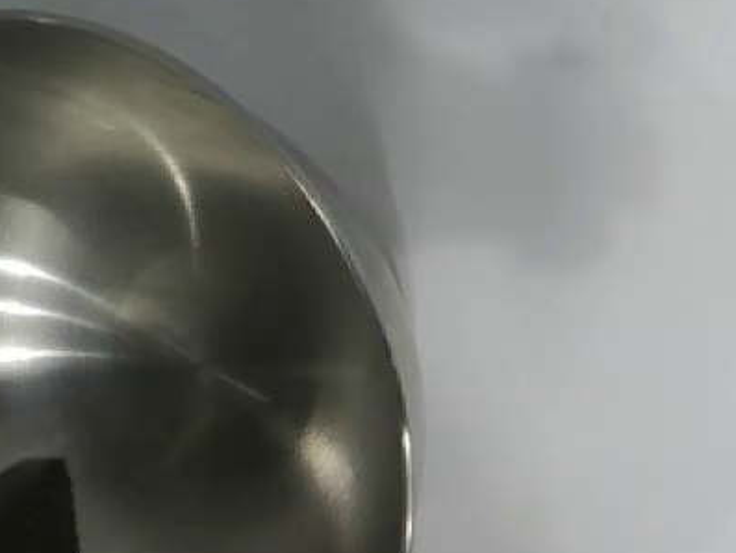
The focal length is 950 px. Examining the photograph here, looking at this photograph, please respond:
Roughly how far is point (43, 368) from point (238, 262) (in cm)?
7.4

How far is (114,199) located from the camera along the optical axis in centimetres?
29.5

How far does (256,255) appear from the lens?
0.293m

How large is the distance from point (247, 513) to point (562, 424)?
3.94 inches

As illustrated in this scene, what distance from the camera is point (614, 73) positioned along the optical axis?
0.870ft

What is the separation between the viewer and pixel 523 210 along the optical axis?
27.6 cm

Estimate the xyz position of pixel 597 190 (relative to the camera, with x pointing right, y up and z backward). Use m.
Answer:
(0.065, 0.025, -0.269)

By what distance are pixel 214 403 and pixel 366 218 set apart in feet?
0.252

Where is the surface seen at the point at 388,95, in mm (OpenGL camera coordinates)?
(6, 55, -287)

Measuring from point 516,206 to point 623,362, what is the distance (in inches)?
2.14

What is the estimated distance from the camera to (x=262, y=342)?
0.298m

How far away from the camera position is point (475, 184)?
280 mm

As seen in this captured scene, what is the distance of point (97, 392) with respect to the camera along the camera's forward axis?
12.33 inches

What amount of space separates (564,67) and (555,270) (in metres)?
0.058

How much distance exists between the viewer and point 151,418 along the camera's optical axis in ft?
1.018

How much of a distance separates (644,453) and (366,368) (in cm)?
8.4

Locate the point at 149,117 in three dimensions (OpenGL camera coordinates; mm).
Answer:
(-62, 45, -273)

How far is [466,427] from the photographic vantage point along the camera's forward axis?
28.5cm
